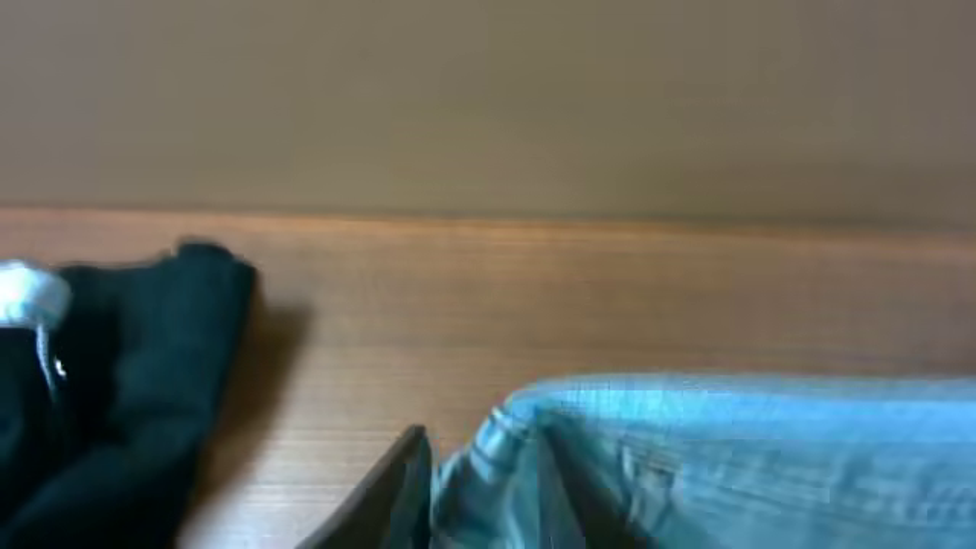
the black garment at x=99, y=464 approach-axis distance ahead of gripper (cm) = 8
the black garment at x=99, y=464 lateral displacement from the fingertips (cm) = 16 left
